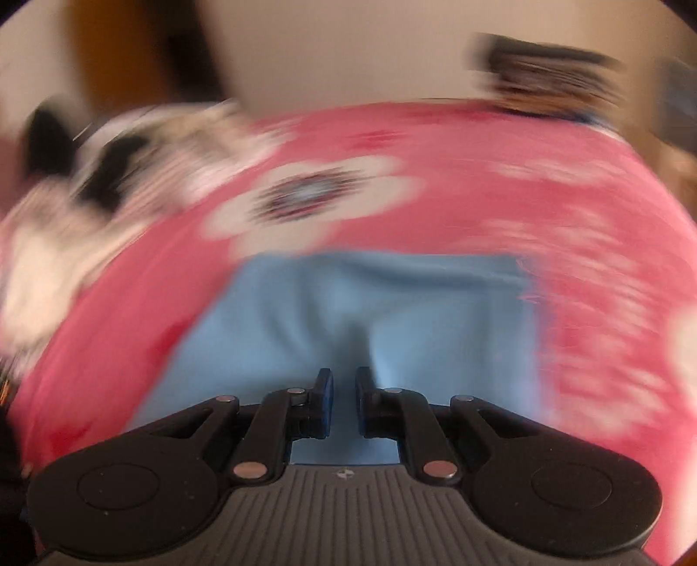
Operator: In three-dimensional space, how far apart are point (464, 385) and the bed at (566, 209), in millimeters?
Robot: 219 millimeters
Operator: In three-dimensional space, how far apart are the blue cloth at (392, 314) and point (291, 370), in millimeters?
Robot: 62 millimeters
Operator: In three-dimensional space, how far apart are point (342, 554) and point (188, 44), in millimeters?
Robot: 2481 millimeters
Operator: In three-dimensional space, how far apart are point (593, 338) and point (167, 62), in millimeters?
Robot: 2677 millimeters
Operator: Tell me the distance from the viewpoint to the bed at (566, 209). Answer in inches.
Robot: 9.4 inches
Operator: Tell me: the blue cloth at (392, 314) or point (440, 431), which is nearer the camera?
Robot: Point (440, 431)
